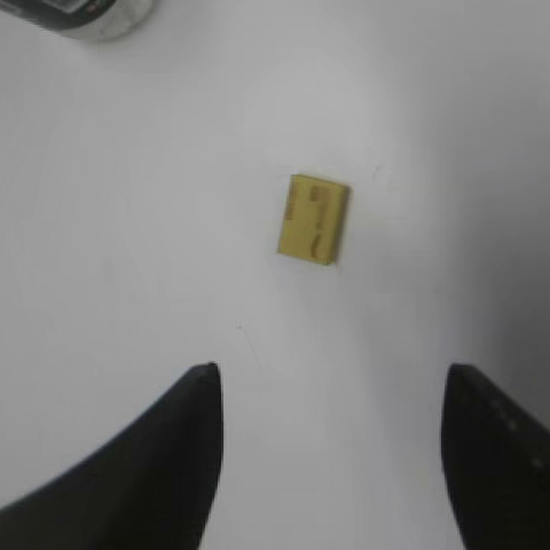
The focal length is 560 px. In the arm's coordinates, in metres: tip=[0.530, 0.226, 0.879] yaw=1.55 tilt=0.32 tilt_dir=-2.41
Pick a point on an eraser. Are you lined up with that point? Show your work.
Eraser: pixel (314, 219)
Spot straight below the gripper: (385, 309)
Offset right in the picture ≈ -0.026 m
Offset up in the picture ≈ 0.035 m
Picture right, in the arm's axes = (cos(yaw), sin(yaw)) = (cos(1.55), sin(1.55)) = (0.021, 1.000)
Picture up, in the arm's axes = (-sin(yaw), cos(yaw)) = (-1.000, 0.021)
Move = offset right · picture right + offset up · picture up = -0.026 · (0.021, 1.000) + 0.035 · (-1.000, 0.021) = (-0.036, -0.025) m
Target = tip + move = (0.530, 0.226) + (-0.036, -0.025) = (0.494, 0.201) m
Length of the move = √((-0.036)² + (-0.025)²) = 0.044 m
Lined up (within 0.02 m)? 0.044 ≥ 0.02, so no
